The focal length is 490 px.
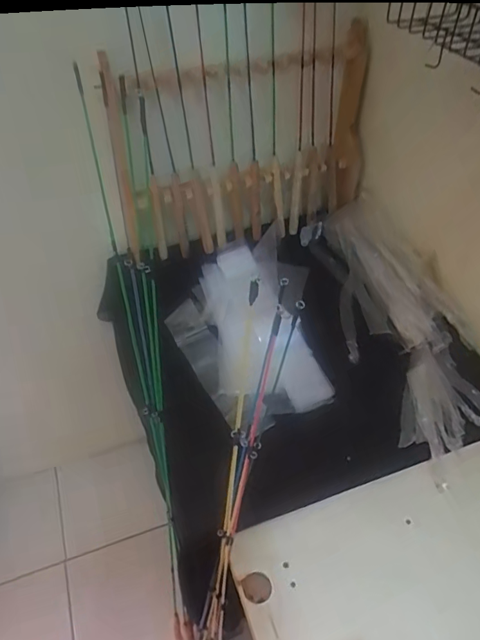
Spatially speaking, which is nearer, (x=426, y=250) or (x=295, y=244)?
(x=426, y=250)

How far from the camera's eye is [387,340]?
0.808 meters

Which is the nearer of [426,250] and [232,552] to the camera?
[232,552]

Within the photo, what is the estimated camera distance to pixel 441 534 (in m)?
0.624

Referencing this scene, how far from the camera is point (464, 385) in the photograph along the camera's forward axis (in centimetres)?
74.3

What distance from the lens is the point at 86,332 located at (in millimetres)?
1090

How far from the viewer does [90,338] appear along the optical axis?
111.1 centimetres

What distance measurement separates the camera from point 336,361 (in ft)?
2.617

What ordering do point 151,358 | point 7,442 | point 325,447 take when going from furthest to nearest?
1. point 7,442
2. point 325,447
3. point 151,358

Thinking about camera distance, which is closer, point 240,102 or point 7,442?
point 240,102

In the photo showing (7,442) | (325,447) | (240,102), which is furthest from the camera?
(7,442)

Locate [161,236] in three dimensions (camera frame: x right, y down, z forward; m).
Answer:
(-0.162, -0.172, 1.007)

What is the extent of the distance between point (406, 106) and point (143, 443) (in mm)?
1105

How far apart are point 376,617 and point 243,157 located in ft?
2.665

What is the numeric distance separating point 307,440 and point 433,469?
0.176 metres

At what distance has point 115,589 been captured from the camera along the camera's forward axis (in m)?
1.289

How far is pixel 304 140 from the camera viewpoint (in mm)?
1016

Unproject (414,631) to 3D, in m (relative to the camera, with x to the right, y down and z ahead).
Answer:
(0.198, 0.353, 0.553)

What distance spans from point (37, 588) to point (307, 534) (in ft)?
3.112

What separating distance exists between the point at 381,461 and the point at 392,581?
0.150m

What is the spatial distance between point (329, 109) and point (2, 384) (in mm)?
957

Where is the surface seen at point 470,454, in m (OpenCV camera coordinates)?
(0.325, 0.189, 0.687)

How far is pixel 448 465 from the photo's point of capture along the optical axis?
0.673 m
